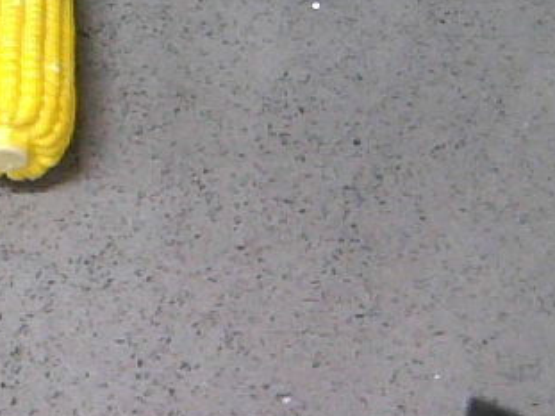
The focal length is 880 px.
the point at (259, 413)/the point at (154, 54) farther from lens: The point at (154, 54).
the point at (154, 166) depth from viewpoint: 342 millimeters.
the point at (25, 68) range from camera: 306 millimeters.
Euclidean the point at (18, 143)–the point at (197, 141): 78 millimeters.
